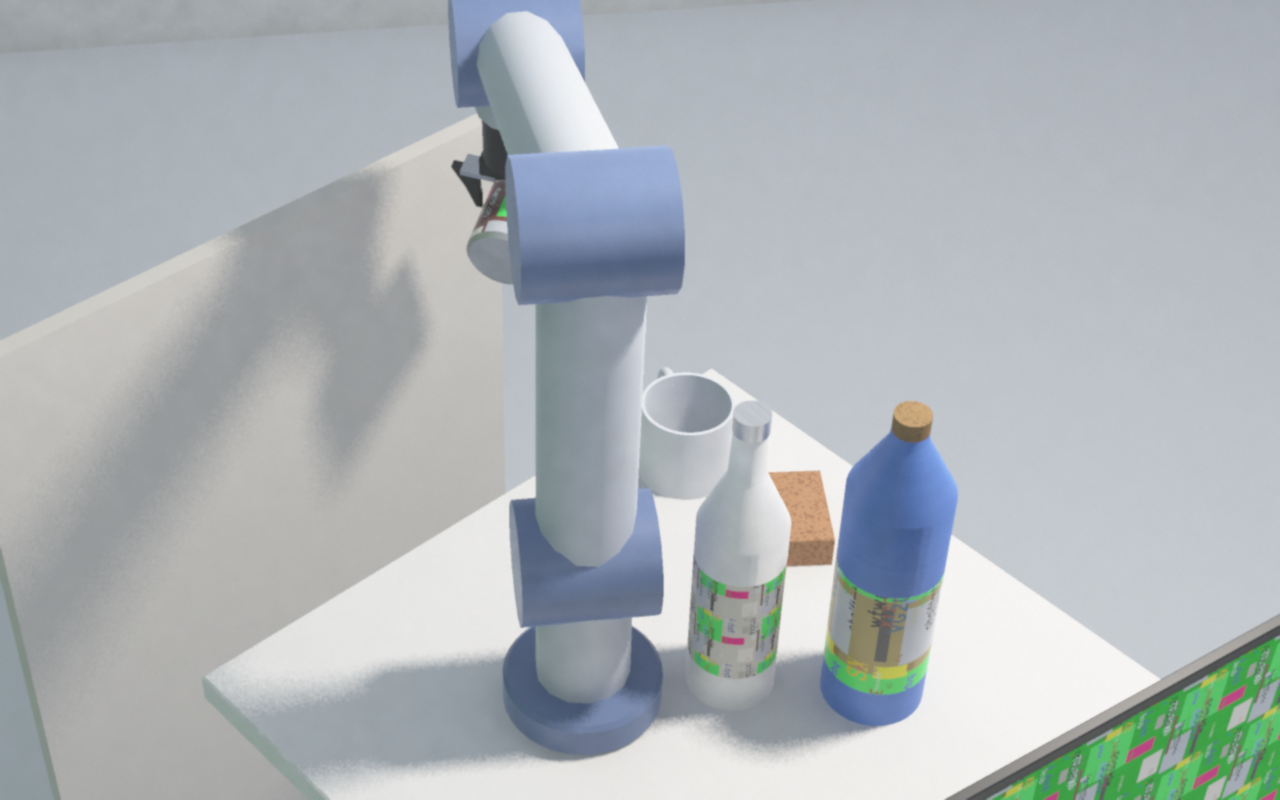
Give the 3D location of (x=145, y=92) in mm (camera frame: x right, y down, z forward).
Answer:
(-912, -567, 3921)

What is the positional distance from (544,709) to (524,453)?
1494 millimetres

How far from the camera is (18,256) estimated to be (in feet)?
11.624

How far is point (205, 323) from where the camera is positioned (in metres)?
2.073

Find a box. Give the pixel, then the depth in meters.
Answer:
(806, 517), 1.918 meters

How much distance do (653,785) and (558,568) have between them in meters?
0.218

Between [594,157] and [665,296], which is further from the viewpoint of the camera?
[665,296]

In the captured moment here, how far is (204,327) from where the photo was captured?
2.075 metres

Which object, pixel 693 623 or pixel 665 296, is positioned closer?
pixel 693 623

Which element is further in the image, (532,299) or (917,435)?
(917,435)

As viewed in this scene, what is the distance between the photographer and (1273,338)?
3.481 metres

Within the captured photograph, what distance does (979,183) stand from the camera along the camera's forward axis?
378.4cm

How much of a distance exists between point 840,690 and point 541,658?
9.90 inches

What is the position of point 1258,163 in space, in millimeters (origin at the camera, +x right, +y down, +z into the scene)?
(1122, -429, 3858)

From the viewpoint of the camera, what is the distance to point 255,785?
252.6 cm

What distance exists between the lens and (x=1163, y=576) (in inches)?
120.65

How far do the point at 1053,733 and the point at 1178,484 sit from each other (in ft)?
4.963

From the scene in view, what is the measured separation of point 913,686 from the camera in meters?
1.763
